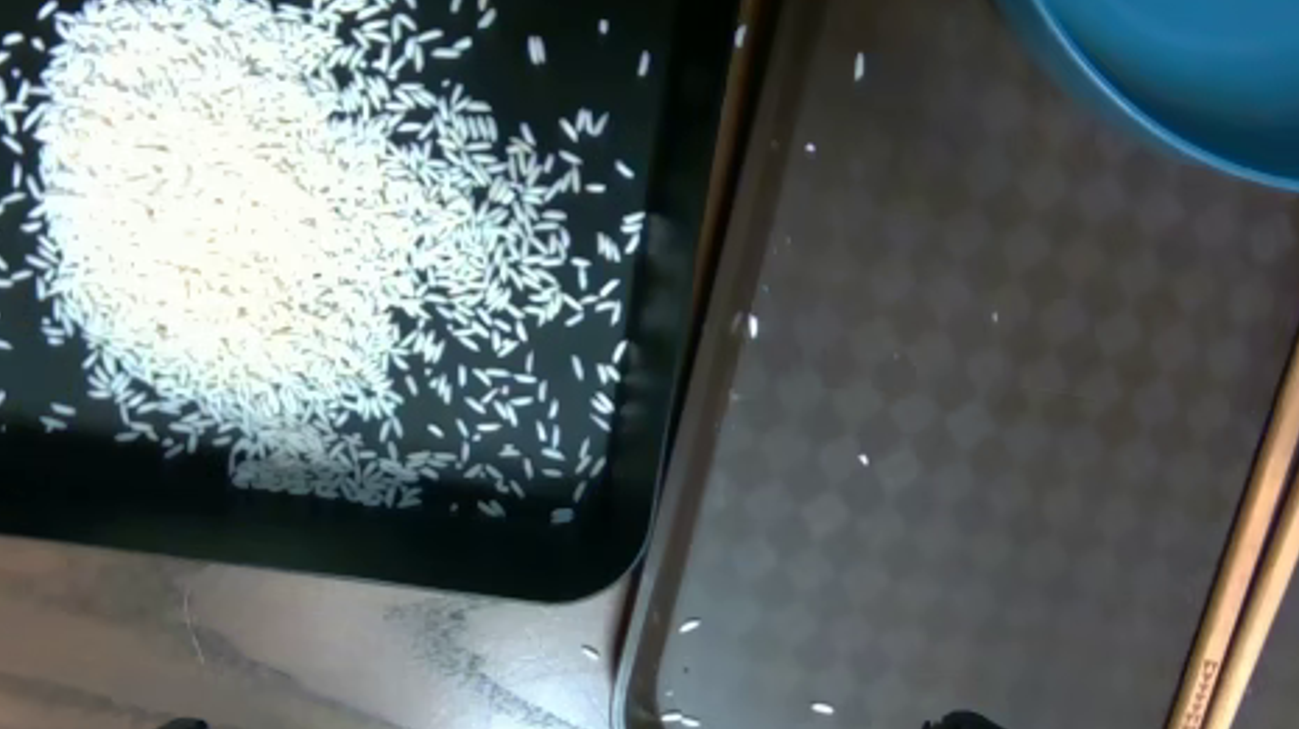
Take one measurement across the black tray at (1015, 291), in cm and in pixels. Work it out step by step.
True size ≈ 17.2 cm
Opposite edges: (700, 357), (1237, 488)
Size in the image = sqrt((1237 - 700)^2 + (488 - 357)^2) = 553 px
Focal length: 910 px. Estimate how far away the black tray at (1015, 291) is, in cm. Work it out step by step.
Depth = focal length * true size / size in the image = 910 * 17.2 / 553 = 28.3 cm
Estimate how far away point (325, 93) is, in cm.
24.2
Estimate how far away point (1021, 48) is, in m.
0.247
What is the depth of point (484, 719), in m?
0.285
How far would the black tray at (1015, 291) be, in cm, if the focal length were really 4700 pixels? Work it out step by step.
Depth = focal length * true size / size in the image = 4700 * 17.2 / 553 = 146.2 cm
